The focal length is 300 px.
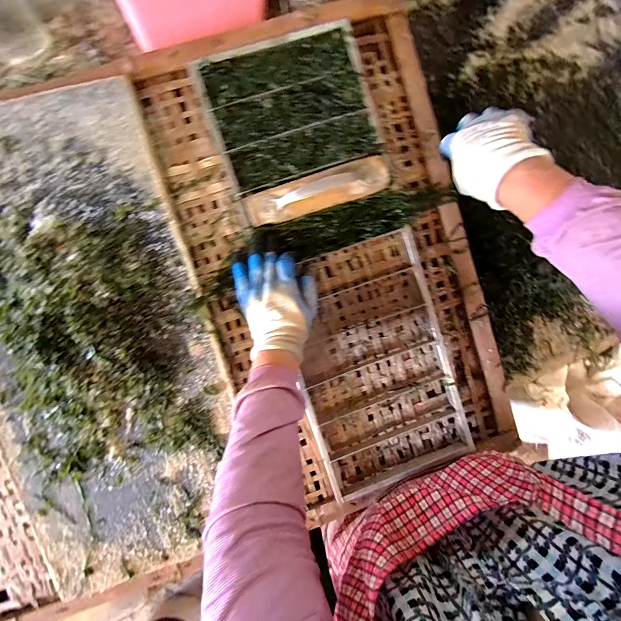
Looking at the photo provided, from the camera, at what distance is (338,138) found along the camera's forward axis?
478 millimetres

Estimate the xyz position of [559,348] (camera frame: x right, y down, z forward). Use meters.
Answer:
(0.490, 0.075, 0.595)

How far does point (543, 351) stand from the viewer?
59.5cm

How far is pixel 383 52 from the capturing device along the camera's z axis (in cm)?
50.1

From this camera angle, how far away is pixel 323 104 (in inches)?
18.55

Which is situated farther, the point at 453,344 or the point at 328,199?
the point at 453,344

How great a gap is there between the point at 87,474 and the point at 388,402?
484 mm

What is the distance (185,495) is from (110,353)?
25.2 centimetres

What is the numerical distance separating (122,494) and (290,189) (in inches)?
21.01

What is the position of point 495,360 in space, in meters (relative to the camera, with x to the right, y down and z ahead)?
(0.320, 0.086, 0.525)

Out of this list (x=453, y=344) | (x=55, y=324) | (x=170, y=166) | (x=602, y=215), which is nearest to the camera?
(x=602, y=215)

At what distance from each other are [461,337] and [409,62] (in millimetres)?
463

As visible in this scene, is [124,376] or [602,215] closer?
[602,215]

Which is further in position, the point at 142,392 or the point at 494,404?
the point at 494,404

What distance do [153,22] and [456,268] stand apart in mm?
633

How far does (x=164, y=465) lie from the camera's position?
0.470m

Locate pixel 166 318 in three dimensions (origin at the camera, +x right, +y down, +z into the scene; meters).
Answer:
(-0.218, 0.012, 0.460)

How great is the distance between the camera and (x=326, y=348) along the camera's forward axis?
1.633 feet

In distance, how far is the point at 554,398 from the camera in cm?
89.0

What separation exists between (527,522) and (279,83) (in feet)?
1.987

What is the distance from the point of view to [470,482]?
11.03 inches

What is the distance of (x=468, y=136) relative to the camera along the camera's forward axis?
1.230 ft

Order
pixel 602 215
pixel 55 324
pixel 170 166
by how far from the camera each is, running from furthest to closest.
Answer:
1. pixel 170 166
2. pixel 55 324
3. pixel 602 215
